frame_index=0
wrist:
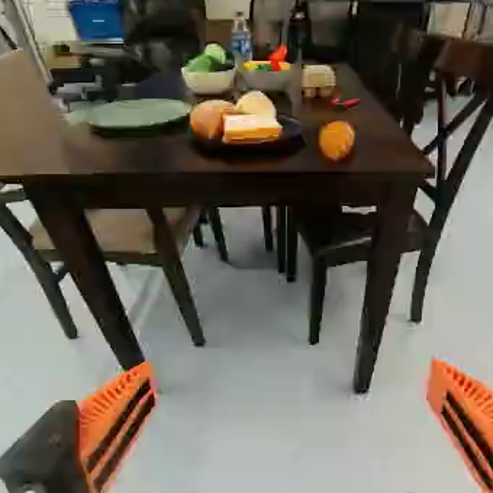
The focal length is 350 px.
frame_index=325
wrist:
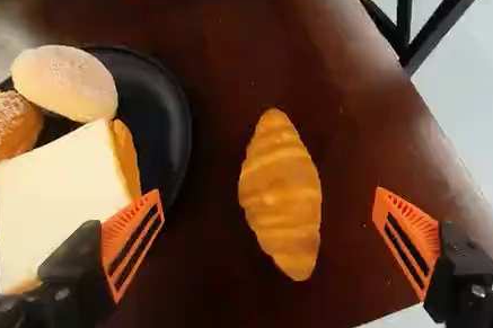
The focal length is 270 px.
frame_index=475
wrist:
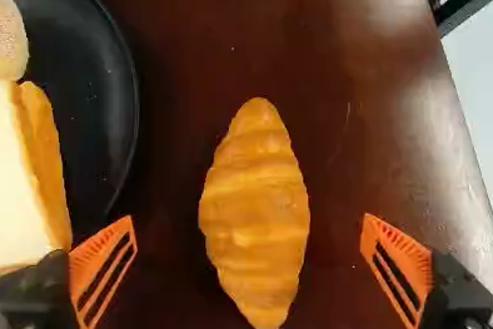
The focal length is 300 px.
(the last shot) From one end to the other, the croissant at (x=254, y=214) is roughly 0.14 meters.
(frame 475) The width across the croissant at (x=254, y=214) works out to 0.07 meters.
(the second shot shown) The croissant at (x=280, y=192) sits 0.20 meters from the camera.
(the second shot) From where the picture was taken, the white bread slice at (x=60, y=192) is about 0.21 meters away.
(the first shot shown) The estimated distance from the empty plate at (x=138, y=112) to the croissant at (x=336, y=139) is 0.54 meters.
